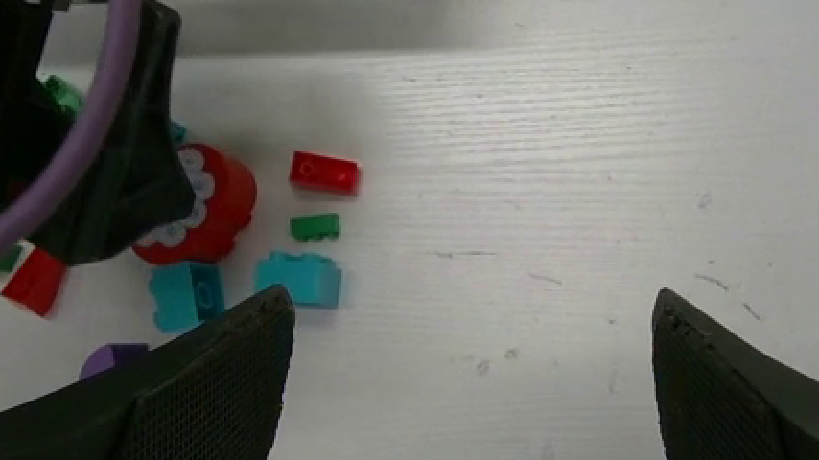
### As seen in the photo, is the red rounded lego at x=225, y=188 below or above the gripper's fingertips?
The red rounded lego at x=225, y=188 appears above the gripper's fingertips in the photo.

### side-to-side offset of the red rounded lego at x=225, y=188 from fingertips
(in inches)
Just about 5.1 in left.

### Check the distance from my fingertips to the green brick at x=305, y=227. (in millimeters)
I estimate 249 mm.

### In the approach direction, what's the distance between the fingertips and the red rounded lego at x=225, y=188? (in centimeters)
About 16.1 cm along the axis.

